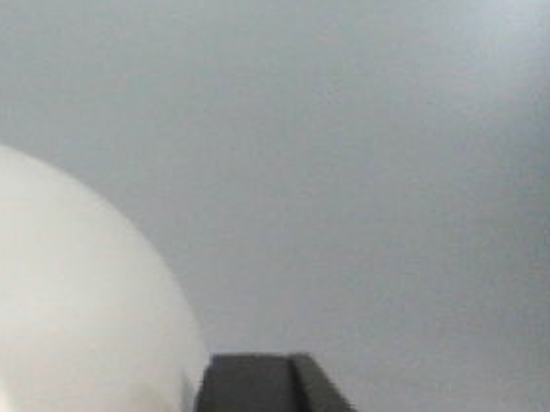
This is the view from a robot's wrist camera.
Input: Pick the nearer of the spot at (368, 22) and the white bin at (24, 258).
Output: The white bin at (24, 258).
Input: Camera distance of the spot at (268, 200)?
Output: 150 cm.
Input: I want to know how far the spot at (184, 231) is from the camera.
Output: 145 cm.
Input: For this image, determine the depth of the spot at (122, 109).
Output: 162 cm.
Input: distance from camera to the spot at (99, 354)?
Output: 9 cm.
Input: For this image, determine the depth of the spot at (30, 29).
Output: 176 cm.
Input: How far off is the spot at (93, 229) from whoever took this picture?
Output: 11 cm.
